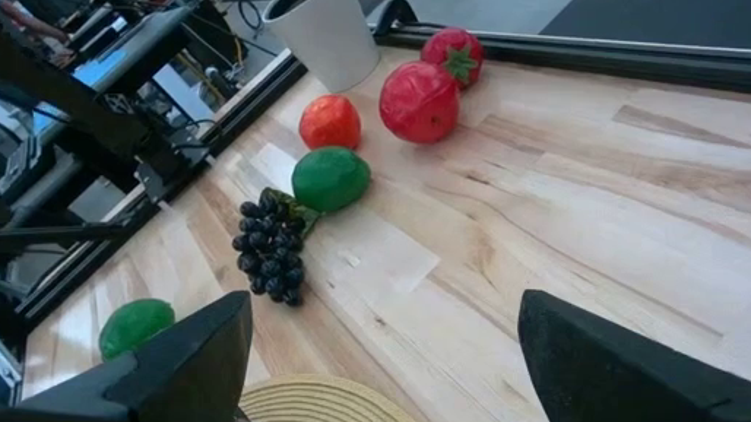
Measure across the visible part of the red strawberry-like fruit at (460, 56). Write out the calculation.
True size ≈ 6.3 cm
Edge pixels: (432, 36), (479, 70)
Size in pixels = √((479 - 432)² + (70 - 36)²) = 58 px
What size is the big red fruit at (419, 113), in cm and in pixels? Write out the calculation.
True size ≈ 7.8 cm
Edge pixels: (419, 62), (419, 142)
Size in pixels = 142 - 62 = 80 px
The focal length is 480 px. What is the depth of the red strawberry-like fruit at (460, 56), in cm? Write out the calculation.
Distance = focal length · true size / size in pixels = 480 · 6.3 / 58 = 52.1 cm
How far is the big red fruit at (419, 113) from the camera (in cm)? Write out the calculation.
Distance = focal length · true size / size in pixels = 480 · 7.8 / 80 = 46.8 cm
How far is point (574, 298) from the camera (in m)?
0.314
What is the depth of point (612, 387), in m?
0.074
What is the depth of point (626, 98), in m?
0.398
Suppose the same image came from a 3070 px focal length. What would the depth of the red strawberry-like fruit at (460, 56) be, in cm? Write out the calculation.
Distance = focal length · true size / size in pixels = 3070 · 6.3 / 58 = 333.5 cm
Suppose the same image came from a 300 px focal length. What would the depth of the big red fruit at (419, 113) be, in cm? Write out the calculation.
Distance = focal length · true size / size in pixels = 300 · 7.8 / 80 = 29.2 cm
